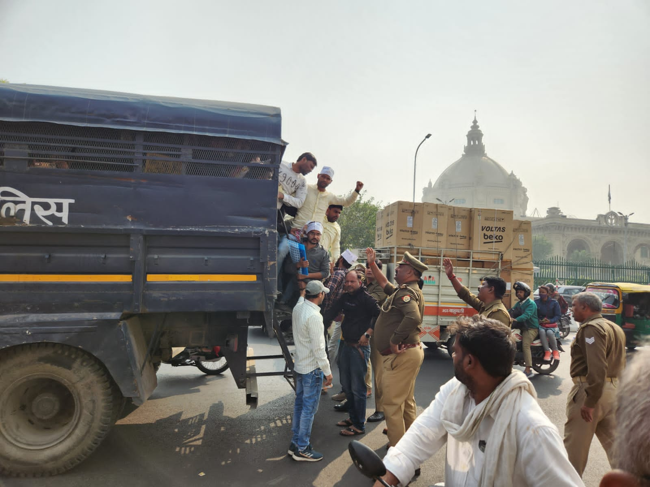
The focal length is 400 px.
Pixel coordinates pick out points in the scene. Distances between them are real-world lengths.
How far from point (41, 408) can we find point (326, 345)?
3624mm

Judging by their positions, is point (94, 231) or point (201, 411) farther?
point (201, 411)

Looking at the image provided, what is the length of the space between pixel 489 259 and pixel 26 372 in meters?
8.04

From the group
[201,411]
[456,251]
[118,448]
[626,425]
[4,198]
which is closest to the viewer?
[626,425]

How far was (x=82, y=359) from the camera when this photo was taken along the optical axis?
3436 millimetres

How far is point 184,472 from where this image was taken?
3.55 m

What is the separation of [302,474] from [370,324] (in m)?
1.78

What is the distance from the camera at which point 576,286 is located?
2094 centimetres

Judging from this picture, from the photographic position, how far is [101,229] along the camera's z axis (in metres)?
3.36

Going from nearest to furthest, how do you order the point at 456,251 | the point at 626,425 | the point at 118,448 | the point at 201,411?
the point at 626,425 → the point at 118,448 → the point at 201,411 → the point at 456,251

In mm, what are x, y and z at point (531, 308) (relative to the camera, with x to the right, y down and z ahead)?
(3699, 1160, 7234)

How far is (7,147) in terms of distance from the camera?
336 centimetres

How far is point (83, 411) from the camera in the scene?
3.42 m

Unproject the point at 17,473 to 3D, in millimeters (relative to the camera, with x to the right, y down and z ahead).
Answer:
(-2563, 1922, 3369)

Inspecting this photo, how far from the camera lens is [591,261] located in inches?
1713

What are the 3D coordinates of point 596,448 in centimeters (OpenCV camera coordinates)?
(303, 228, 450)

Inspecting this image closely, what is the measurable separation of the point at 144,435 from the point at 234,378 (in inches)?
48.6

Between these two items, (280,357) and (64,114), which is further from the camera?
(280,357)

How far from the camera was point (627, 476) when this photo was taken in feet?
2.91

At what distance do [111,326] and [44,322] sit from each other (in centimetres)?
48

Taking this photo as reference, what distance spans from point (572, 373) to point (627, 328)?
28.9 ft

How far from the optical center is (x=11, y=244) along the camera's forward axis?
325 cm

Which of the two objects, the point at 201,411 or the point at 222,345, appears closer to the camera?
the point at 222,345
